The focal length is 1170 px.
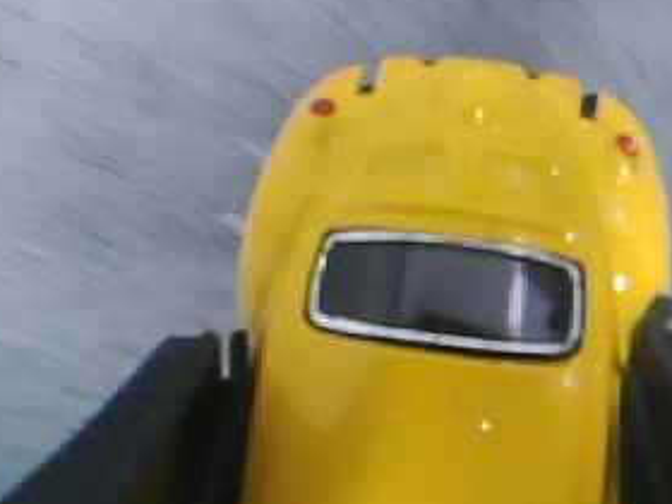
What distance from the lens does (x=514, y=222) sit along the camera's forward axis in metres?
0.113

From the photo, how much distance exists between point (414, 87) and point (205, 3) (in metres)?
0.134

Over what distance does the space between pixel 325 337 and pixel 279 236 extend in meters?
0.014

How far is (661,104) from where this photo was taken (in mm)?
226

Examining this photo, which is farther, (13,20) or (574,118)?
(13,20)

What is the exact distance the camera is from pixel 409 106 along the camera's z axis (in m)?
0.124

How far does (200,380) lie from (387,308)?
0.060ft

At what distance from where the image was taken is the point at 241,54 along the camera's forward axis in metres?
0.248

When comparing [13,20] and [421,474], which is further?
[13,20]

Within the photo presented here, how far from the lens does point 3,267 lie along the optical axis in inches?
10.47

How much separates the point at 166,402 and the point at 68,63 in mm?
167

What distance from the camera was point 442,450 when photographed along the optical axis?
109 millimetres

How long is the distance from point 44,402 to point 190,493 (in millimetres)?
166

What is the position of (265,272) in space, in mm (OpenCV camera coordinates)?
(-7, 2, 121)

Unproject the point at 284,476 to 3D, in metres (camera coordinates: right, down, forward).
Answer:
(-0.005, 0.021, 0.113)

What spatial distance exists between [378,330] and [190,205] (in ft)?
0.484

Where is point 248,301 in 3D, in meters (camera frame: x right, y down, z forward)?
(-0.009, 0.005, 0.122)

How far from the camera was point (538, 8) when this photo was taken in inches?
9.08

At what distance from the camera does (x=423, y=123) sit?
0.122 metres

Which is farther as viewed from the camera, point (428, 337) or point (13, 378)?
point (13, 378)

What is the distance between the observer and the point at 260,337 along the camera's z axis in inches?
4.69
